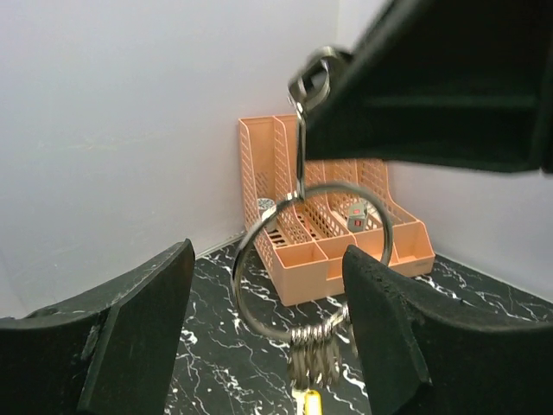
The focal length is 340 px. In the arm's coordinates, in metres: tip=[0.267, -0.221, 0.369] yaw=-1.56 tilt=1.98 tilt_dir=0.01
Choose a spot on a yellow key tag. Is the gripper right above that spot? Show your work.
Yellow key tag: at (314, 402)
Going straight down, the gripper lands: below the picture
Gap right in the picture ≈ 0.058 m
Gap up in the picture ≈ 0.165 m
Picture right, in the arm's axes = (cos(yaw), sin(yaw)) = (cos(-1.56), sin(-1.56)) = (0.011, -1.000)
Picture up, in the arm's axes = (-sin(yaw), cos(yaw)) = (1.000, 0.011)
Move = gap right × picture right + gap up × picture up = 0.058 × (0.011, -1.000) + 0.165 × (1.000, 0.011) = (0.166, -0.056) m
New position = tip + move = (0.267, -0.221) + (0.166, -0.056) = (0.433, -0.277) m
Length of the move = √(0.166² + (-0.056)²) = 0.175 m
Lined up (within 0.02 m)? 0.175 ≥ 0.02, so no
